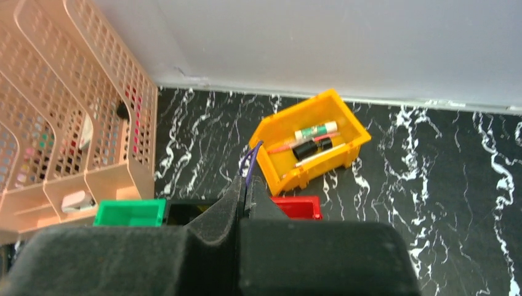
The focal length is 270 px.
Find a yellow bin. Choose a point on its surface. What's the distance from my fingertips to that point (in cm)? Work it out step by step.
Where the fingertips would meet: pixel (247, 182), depth ≈ 14.9 cm
Yellow bin: pixel (323, 109), depth ≈ 49.5 cm
Ahead = object depth - fingertip depth = 49.5 - 14.9 = 34.6 cm
Right of the fingertips ≈ 12.3 cm
Down from the fingertips ≈ -9.4 cm
Total distance = sqrt(ahead^2 + right^2 + down^2) = sqrt(34.6^2 + 12.3^2 + (-9.4)^2) = 37.9 cm
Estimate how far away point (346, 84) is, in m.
0.549
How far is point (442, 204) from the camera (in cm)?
42.7
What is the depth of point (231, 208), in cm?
9.6
